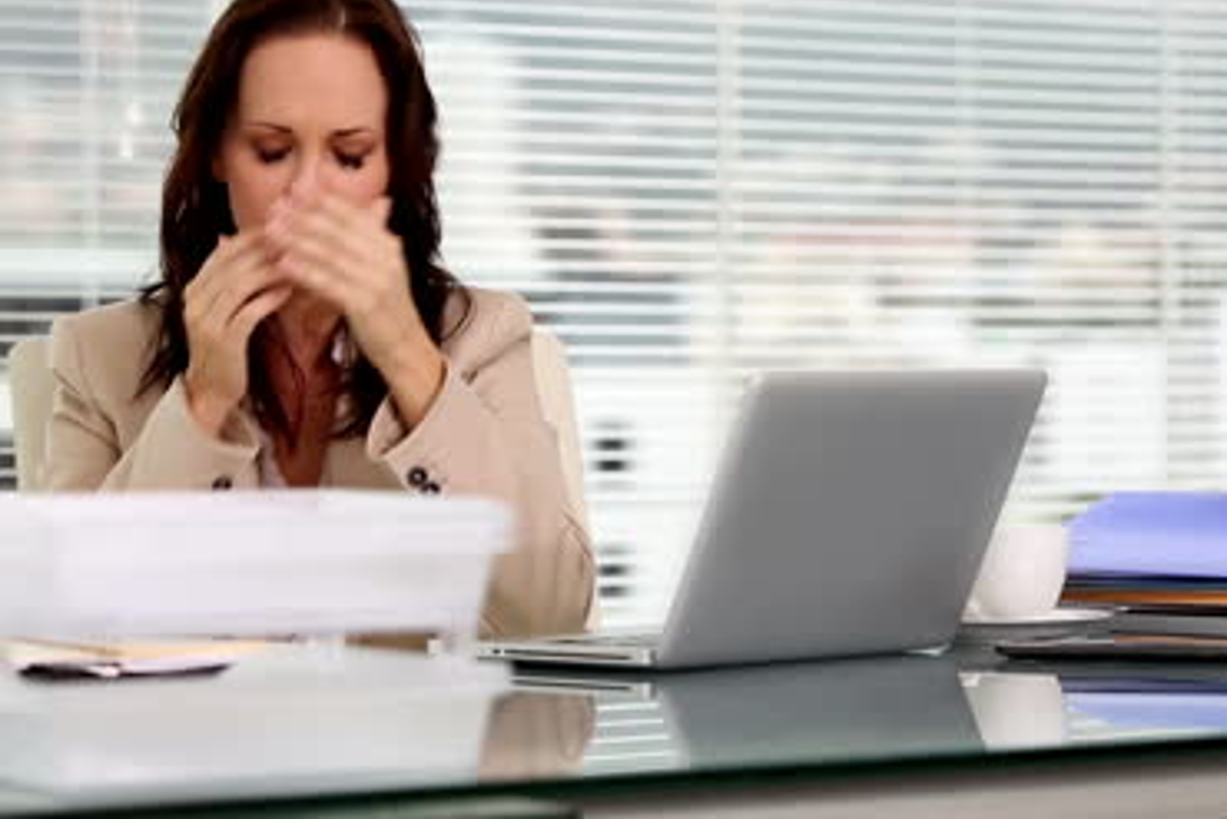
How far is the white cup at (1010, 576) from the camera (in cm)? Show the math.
Opposite edges: (978, 573), (1066, 573)
Physical span ≈ 7.0 cm
Span in the image = 1066 - 978 = 88 px
Focal length ≈ 4950 px
Depth = focal length * physical span / span in the image = 4950 * 7.0 / 88 = 393.8 cm
